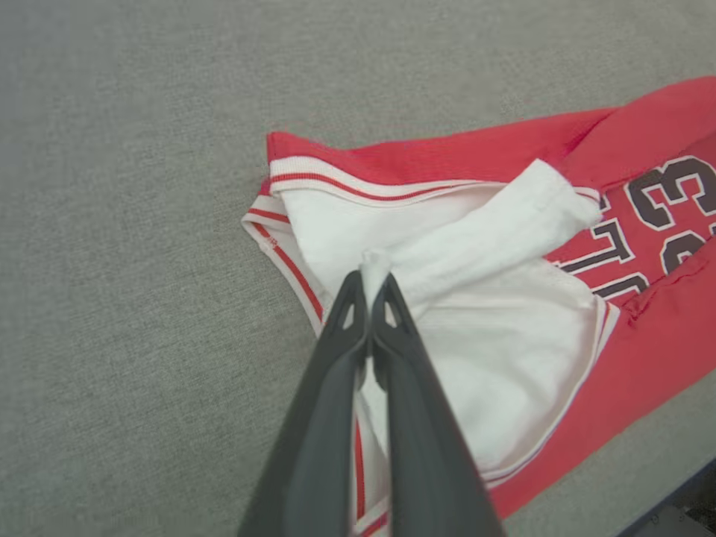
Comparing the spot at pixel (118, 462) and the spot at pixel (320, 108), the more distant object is the spot at pixel (320, 108).
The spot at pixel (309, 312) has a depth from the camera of 0.175 meters.
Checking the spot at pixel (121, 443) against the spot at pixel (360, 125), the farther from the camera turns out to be the spot at pixel (360, 125).
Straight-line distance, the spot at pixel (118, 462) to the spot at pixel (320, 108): 0.196 meters.
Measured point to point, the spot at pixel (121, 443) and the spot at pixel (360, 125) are 0.191 meters apart.
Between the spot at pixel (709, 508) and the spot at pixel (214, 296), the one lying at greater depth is the spot at pixel (709, 508).
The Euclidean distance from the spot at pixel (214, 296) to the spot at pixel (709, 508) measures 0.531 meters.
